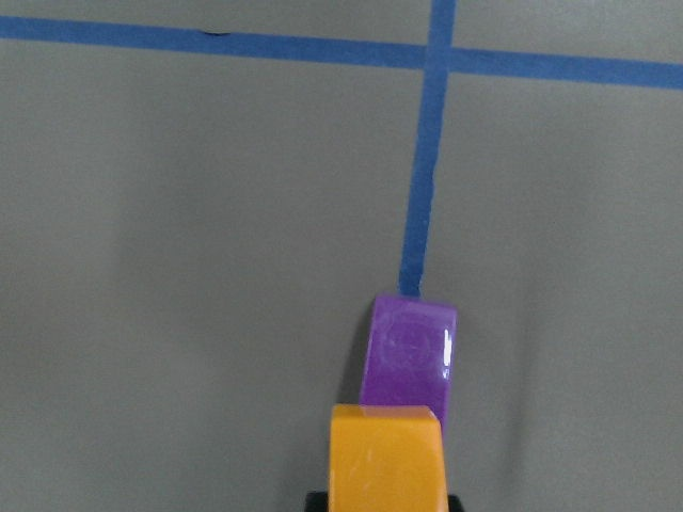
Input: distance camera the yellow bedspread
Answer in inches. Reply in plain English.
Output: I can't see the yellow bedspread here.
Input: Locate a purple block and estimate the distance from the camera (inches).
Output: (x=411, y=357), 7.5 in
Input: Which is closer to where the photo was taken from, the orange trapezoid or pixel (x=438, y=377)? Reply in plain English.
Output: Between the orange trapezoid and pixel (x=438, y=377), the one more in the foreground is the orange trapezoid.
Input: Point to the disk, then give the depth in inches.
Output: This photo doesn't show any disk.
